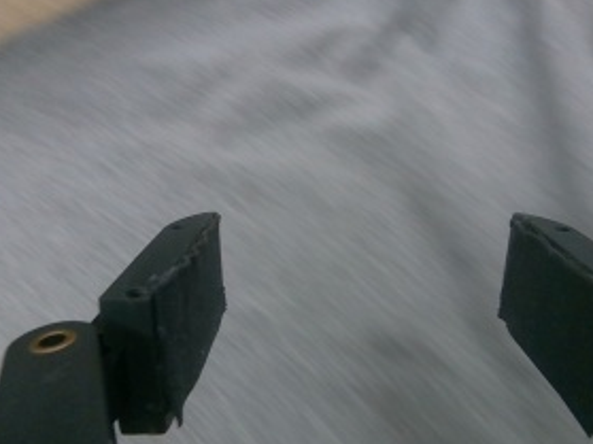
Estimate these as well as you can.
Query: Is point column 54, row 185 less than 10 cm away from where the picture was taken? Return a boolean.
Result: False
Query: closer to camera: point column 69, row 198 or point column 492, row 300?
Result: Between point column 69, row 198 and point column 492, row 300, the one closer to the camera is point column 492, row 300.
Query: Say the depth of point column 587, row 32. I need it in cm.
Result: The range from the camera to point column 587, row 32 is 22.3 cm.
Query: Is point column 468, row 275 less than 6 cm away from where the picture was taken? Return a boolean.
Result: False
Query: Depth to point column 377, row 364, please. I need it in cm.
Result: The distance from the camera to point column 377, row 364 is 14.4 cm.
